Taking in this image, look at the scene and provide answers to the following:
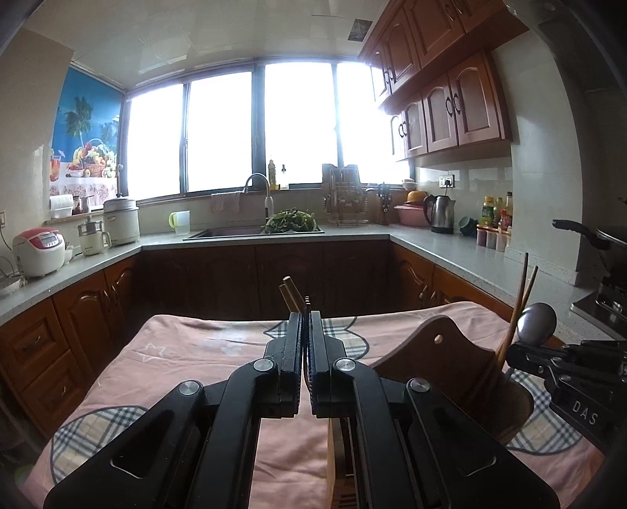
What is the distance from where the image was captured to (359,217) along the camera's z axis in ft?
5.272

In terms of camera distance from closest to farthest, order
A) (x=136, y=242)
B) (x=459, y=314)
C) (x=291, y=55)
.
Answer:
(x=459, y=314)
(x=136, y=242)
(x=291, y=55)

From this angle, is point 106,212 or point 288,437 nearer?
point 288,437

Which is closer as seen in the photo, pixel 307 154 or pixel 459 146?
pixel 459 146

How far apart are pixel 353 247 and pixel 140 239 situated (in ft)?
4.710

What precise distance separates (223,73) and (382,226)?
1875mm

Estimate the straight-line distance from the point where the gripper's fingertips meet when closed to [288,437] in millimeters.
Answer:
195

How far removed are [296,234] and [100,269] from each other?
1024 millimetres

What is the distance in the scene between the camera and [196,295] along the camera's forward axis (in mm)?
1286

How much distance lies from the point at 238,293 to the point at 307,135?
136.8 cm

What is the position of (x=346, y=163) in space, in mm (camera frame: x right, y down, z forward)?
(372, -774, 1879)

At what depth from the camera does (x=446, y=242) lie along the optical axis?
100.2cm

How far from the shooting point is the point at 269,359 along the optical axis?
8.2 centimetres

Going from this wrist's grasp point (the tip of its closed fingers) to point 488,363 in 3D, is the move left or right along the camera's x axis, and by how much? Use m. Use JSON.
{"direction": "right", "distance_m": 0.148}

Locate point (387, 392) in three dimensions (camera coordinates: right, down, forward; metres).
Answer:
(0.028, 0.045, 0.067)

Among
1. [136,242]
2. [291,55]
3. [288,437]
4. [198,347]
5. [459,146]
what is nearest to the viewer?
[288,437]

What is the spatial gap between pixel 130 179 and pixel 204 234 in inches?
47.81

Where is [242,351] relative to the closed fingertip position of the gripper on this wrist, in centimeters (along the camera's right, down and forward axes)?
(-10.4, 13.1, 26.4)

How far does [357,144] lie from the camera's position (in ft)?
6.064

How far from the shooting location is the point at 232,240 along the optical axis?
1.222 metres

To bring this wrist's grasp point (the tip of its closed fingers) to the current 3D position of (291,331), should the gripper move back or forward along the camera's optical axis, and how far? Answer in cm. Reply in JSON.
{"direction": "back", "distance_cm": 2.8}

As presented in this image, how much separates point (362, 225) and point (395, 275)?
0.503m

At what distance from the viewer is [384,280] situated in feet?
4.274

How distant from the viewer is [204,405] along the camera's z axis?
61 mm

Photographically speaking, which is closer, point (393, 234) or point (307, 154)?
point (393, 234)

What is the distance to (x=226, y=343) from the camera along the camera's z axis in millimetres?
417

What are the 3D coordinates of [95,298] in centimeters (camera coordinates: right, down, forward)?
(-94.3, 19.2, 79.1)
